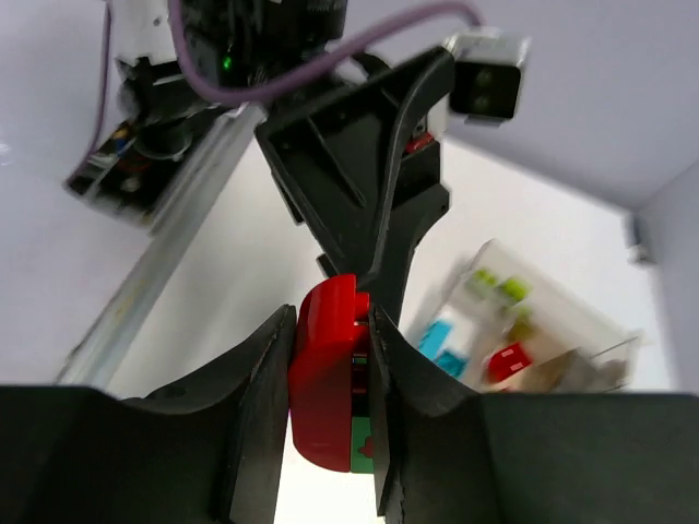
the point at (357, 328) vs the point at (217, 493) depth delta:
5.4 cm
estimated 3D distance, the point at (457, 493) to the point at (150, 100):
49.6 cm
camera range to the point at (227, 457):
6.6 cm
camera-to-point at (35, 359) distance:
39.8 cm
the point at (256, 255) camera distance:
53.0 cm
the point at (150, 100) z distance from camera:
44.2 cm
the point at (457, 493) depth estimate:
4.3 cm
